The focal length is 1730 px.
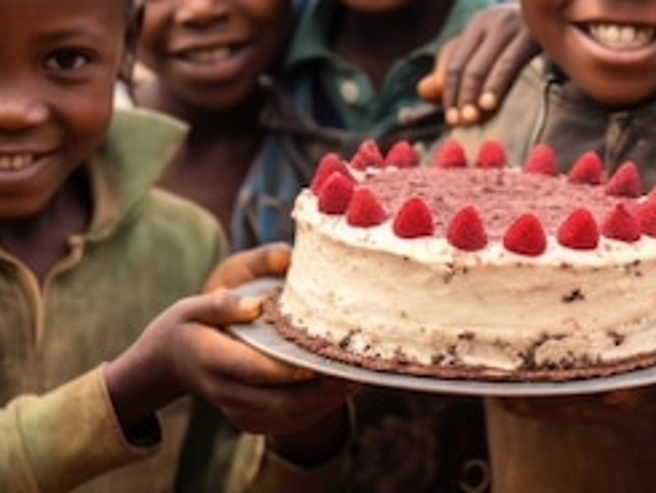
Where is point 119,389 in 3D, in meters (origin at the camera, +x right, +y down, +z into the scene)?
(-0.32, 0.22, 2.79)

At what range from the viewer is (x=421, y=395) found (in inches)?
135

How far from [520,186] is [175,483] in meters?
0.95

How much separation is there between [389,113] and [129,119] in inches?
28.8

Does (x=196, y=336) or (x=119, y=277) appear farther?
(x=119, y=277)

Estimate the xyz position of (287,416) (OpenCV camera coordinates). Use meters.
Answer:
(-0.06, 0.26, 2.68)

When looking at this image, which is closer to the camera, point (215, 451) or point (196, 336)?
point (196, 336)

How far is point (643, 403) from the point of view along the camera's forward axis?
2792 millimetres

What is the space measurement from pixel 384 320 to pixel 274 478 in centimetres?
61

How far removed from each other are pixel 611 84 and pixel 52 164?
974mm

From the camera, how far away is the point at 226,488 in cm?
321

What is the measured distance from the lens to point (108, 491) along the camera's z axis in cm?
310

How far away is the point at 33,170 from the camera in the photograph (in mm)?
3018

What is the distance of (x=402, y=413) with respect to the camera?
3.46 meters

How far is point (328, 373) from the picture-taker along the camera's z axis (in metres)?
2.50

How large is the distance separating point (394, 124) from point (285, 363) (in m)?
1.21

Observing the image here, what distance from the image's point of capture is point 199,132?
4037 millimetres

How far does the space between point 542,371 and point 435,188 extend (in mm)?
392

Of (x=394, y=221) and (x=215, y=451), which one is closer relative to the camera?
(x=394, y=221)

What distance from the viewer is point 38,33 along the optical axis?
2981 millimetres

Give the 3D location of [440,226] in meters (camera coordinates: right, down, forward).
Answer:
(0.17, -0.03, 2.58)
